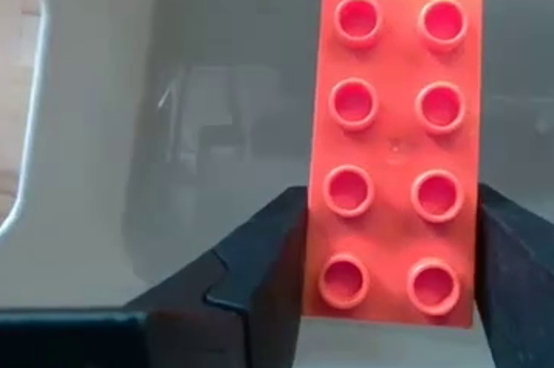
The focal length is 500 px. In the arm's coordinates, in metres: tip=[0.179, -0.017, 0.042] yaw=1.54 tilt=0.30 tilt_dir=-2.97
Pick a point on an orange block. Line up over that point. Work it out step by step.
Orange block: at (395, 158)
Going straight down, the gripper lands at: (389, 205)
Offset right in the picture: about 0.001 m
Offset up in the picture: about 0.012 m
Picture right, in the arm's axes = (cos(yaw), sin(yaw)) = (cos(1.54), sin(1.54)) = (0.031, 1.000)
Picture up, in the arm's axes = (-sin(yaw), cos(yaw)) = (-1.000, 0.031)
Move = offset right * picture right + offset up * picture up = 0.001 * (0.031, 1.000) + 0.012 * (-1.000, 0.031) = (-0.012, 0.001) m
Target = tip + move = (0.179, -0.017) + (-0.012, 0.001) = (0.167, -0.016) m
Length of the move = sqrt((-0.012)^2 + 0.001^2) = 0.012 m
Lined up already (within 0.02 m)? 0.012 < 0.02, so yes
